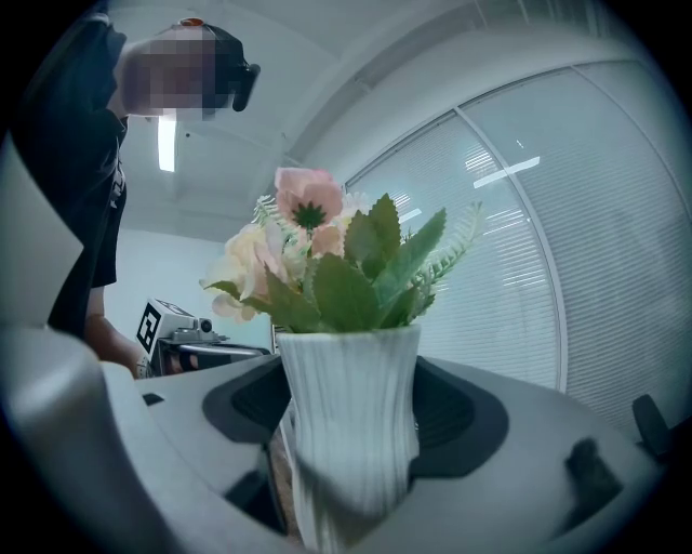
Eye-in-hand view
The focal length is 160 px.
* **the vase seen at (353, 421) z-depth (m):** 0.06
* **point (457, 192) distance from lens (m):** 0.73
* **point (260, 342) depth (m):** 2.38
* **point (428, 159) distance to camera (m):** 0.86
* **point (268, 174) depth beyond point (475, 286) (m):** 1.54
* **dist the vase seen at (353, 421) to point (260, 342) (m):** 2.91
* **depth at point (225, 225) (m):** 2.54
* **Euclidean point (457, 192)–point (428, 159) (m):** 0.33
